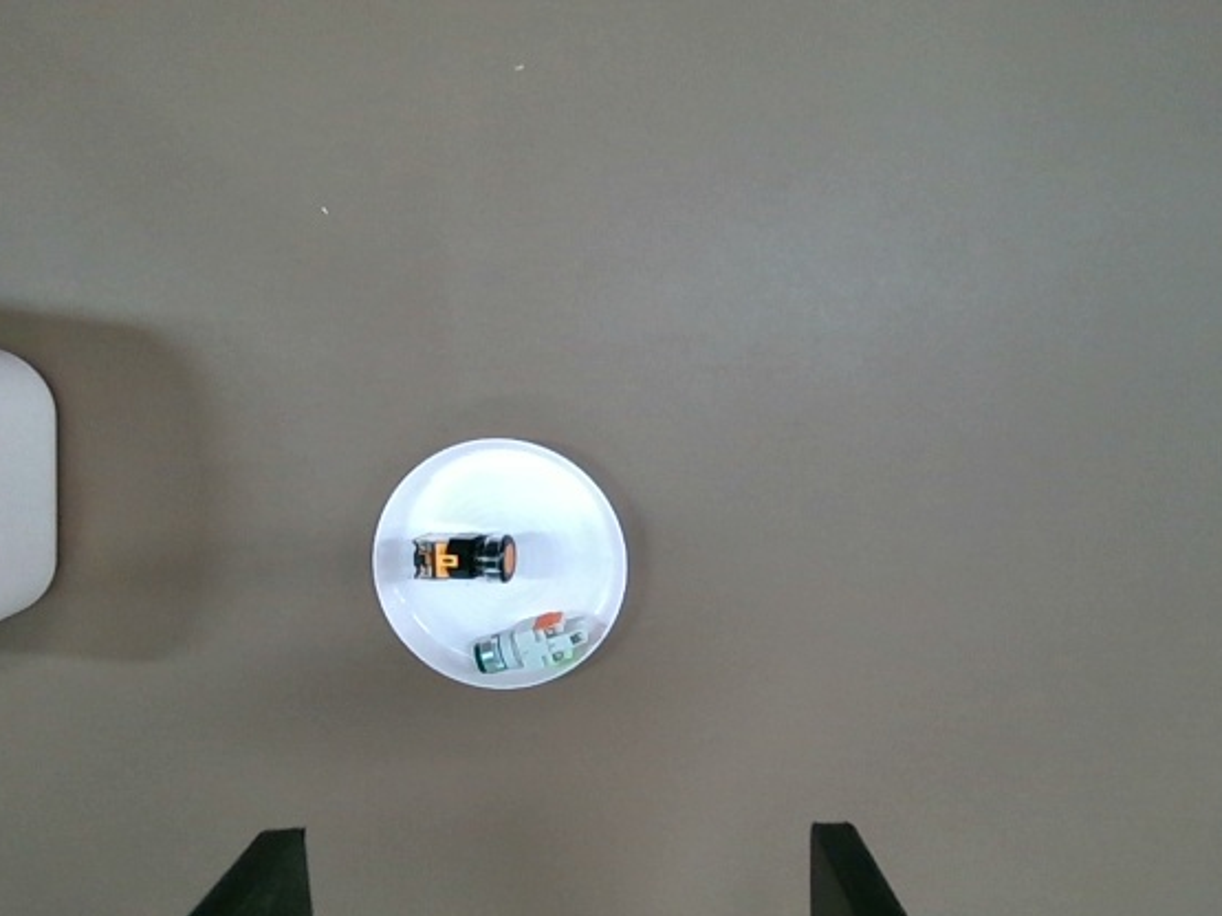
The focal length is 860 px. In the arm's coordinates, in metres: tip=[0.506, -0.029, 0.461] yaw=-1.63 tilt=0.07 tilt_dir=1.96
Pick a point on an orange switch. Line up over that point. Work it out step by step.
Orange switch: at (461, 555)
Spot straight below the gripper: (635, 520)
Offset right in the image ~ -0.120 m
Offset up in the image ~ -0.019 m
Image right, in the arm's axes = (cos(yaw), sin(yaw)) = (cos(-1.63), sin(-1.63)) = (-0.059, -0.998)
Image up, in the arm's axes = (-sin(yaw), cos(yaw)) = (0.998, -0.059)
Move = offset right * image right + offset up * image up = -0.120 * (-0.059, -0.998) + (-0.019) * (0.998, -0.059) = (-0.012, 0.121) m
Goal = tip + move = (0.506, -0.029) + (-0.012, 0.121) = (0.494, 0.092) m
Distance to move = sqrt((-0.012)**2 + 0.121**2) = 0.122 m
Lined up before the move (within 0.02 m)? 0.122 >= 0.02, so no
